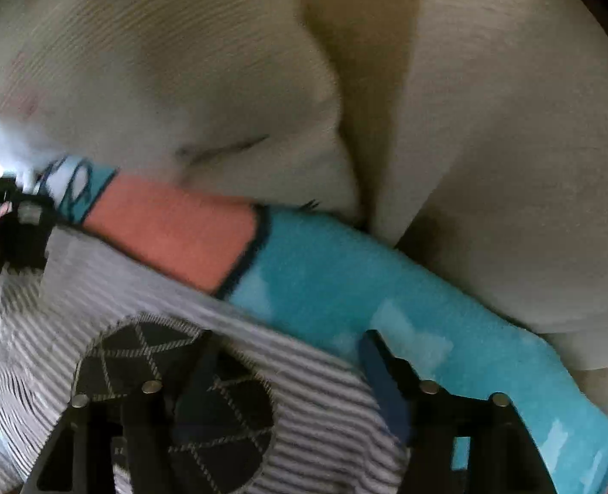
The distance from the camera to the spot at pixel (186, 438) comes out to 86 millimeters.
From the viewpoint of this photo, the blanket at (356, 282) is 122 millimeters away.
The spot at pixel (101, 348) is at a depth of 105 millimeters.
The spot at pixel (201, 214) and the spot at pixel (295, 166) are 65 millimeters apart.
